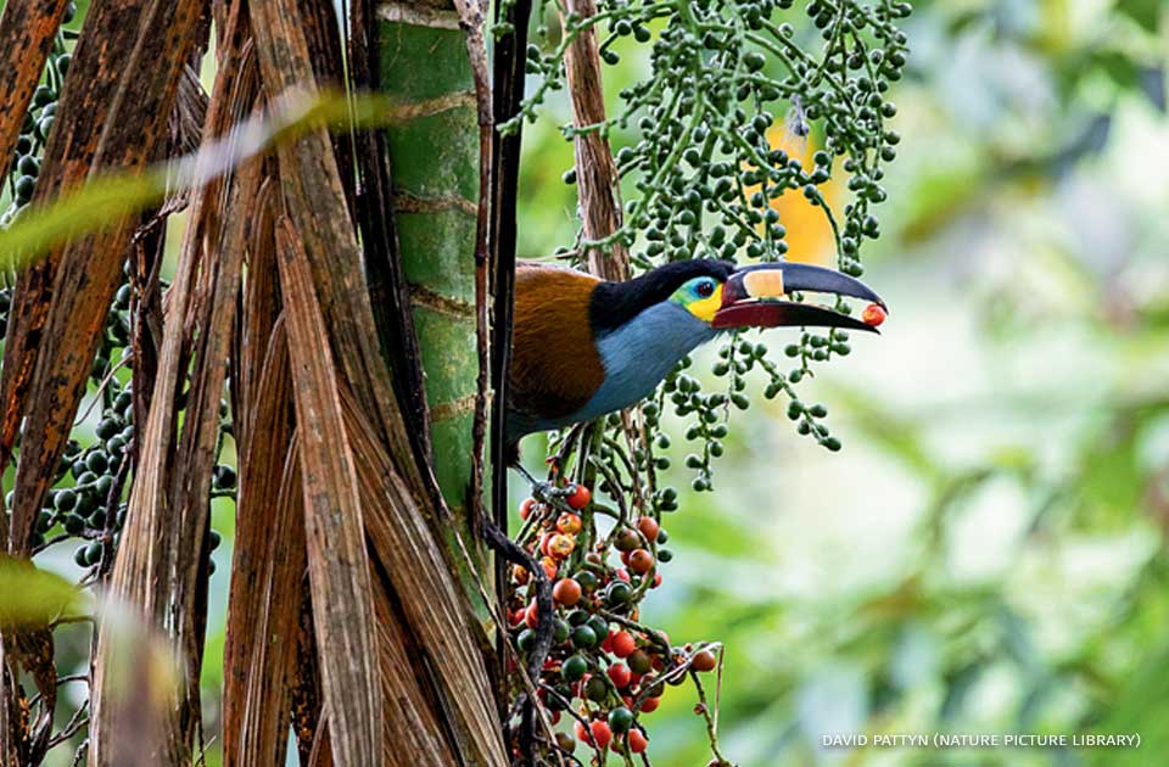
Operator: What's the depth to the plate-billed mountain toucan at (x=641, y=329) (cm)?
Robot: 123.3
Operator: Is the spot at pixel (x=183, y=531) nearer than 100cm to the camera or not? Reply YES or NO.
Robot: YES.
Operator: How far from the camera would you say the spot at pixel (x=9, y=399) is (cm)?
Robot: 85.7
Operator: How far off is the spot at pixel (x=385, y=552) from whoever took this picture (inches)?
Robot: 32.7
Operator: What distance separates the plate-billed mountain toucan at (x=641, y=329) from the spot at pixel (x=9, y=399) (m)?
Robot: 0.463
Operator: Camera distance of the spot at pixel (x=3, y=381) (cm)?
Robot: 85.8
